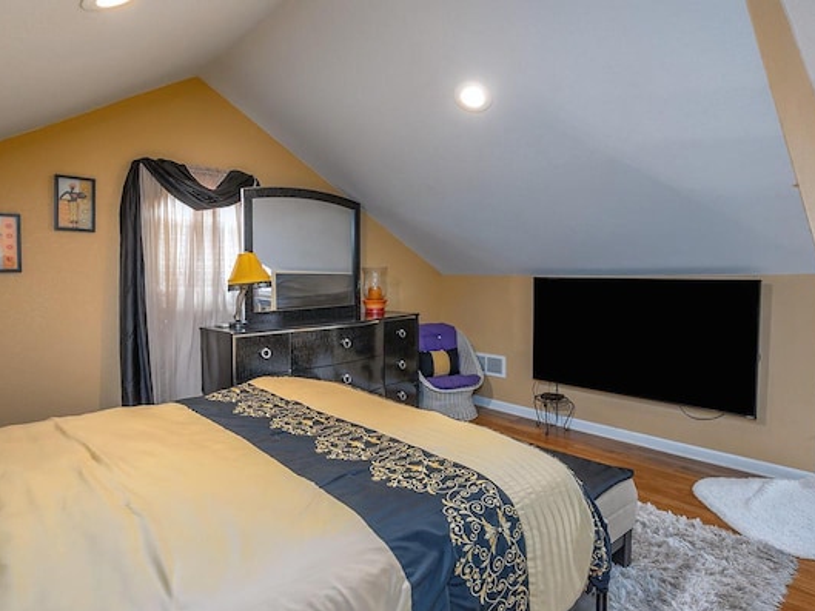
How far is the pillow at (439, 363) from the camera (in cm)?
477.3
